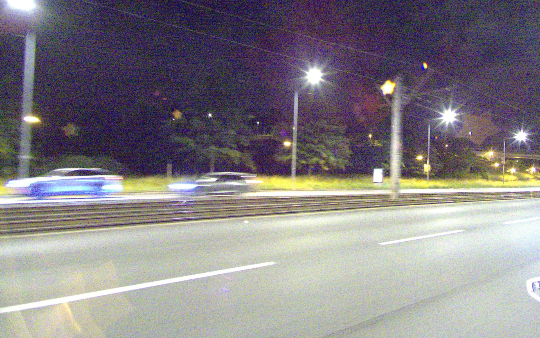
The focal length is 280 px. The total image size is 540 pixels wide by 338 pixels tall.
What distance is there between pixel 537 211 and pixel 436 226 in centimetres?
725

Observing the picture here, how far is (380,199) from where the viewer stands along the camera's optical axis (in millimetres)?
14605

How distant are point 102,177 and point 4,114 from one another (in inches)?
696

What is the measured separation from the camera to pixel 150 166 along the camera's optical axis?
42.4 metres

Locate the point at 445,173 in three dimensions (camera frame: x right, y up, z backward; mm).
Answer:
(46791, -764, -74798)

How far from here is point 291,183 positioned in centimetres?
2999

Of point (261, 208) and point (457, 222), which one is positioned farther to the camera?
point (261, 208)

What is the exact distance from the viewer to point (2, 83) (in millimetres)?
24932

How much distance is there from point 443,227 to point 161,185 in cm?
2160

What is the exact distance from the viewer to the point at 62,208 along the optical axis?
9228 millimetres

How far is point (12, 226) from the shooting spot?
6.91m

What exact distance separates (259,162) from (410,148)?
3864cm

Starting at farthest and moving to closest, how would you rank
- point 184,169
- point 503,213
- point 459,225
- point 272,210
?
1. point 184,169
2. point 503,213
3. point 272,210
4. point 459,225

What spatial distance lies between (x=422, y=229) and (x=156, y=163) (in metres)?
42.0

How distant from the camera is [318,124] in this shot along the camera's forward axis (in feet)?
136

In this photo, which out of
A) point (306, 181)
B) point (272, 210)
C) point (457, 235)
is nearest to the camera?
point (457, 235)

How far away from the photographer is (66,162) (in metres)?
29.8

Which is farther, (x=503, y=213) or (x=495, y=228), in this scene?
(x=503, y=213)

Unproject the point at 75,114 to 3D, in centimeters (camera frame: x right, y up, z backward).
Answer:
(-3962, 1100, -5590)

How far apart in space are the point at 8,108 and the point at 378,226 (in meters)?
33.6

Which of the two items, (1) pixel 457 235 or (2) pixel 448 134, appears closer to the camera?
(1) pixel 457 235

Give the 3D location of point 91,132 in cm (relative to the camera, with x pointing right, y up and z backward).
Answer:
(-2586, 531, -3969)

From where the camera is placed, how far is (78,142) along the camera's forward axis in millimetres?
37767
